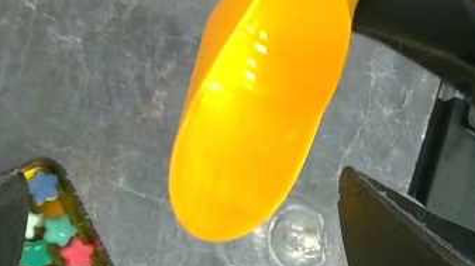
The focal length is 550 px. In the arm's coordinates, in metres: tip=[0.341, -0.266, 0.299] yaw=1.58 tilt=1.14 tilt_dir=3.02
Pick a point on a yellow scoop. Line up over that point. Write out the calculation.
Yellow scoop: pixel (278, 35)
Going straight down, the gripper lands at: (89, 227)
Gap right in the picture ~ 0.054 m
Gap up in the picture ~ 0.067 m
Picture right, in the arm's axes = (cos(yaw), sin(yaw)) = (cos(1.58), sin(1.58)) = (-0.009, 1.000)
Picture up, in the arm's axes = (-sin(yaw), cos(yaw)) = (-1.000, -0.009)
Move = gap right * picture right + gap up * picture up = 0.054 * (-0.009, 1.000) + 0.067 * (-1.000, -0.009) = (-0.067, 0.053) m
Goal = tip + move = (0.341, -0.266) + (-0.067, 0.053) = (0.274, -0.213) m
Distance to move = sqrt((-0.067)**2 + 0.053**2) = 0.085 m
Lined up already (within 0.02 m)? 0.085 >= 0.02, so no
